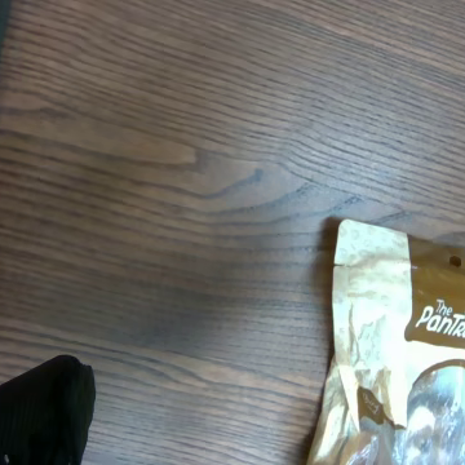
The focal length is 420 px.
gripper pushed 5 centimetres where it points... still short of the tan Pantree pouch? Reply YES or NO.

YES

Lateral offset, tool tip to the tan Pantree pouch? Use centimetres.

right by 8

